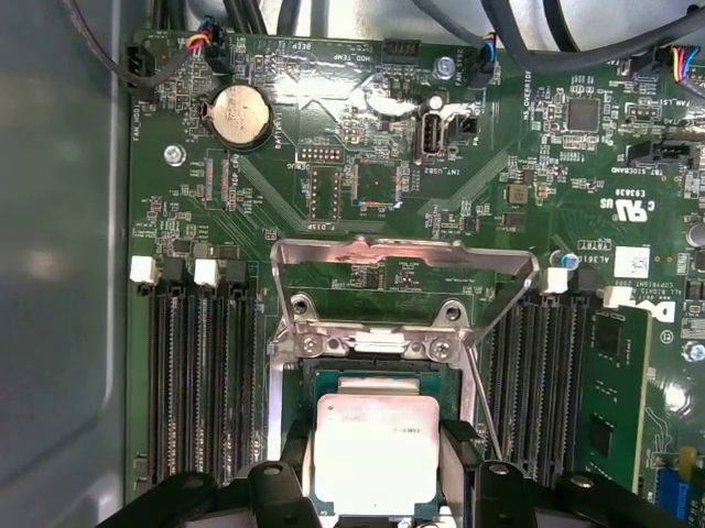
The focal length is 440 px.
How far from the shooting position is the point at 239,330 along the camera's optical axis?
158 millimetres

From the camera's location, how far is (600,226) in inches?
6.34

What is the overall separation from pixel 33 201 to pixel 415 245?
0.383 ft

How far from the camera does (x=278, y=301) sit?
159mm

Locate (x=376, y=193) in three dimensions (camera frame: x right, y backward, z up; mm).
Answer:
(9, -158, 28)

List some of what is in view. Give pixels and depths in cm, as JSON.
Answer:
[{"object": "motherboard", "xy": [364, 144], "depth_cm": 15.7}, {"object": "load plate", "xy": [402, 251], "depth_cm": 16.0}, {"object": "socket", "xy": [350, 364], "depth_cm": 15.7}]

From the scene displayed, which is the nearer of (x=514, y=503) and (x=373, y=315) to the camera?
(x=514, y=503)

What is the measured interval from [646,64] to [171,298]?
18.6 cm

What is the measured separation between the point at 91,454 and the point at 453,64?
0.601 ft

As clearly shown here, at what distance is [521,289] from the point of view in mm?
159

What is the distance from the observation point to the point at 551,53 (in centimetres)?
15.3

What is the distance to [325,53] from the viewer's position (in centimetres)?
15.5

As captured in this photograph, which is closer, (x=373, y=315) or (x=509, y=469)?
(x=509, y=469)

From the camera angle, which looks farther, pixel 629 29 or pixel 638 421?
pixel 629 29

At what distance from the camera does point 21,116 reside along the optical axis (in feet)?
0.348

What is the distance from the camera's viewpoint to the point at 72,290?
0.130 meters

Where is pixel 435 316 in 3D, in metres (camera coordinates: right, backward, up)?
(0.031, -0.161, -0.017)

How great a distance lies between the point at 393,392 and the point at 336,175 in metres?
0.080
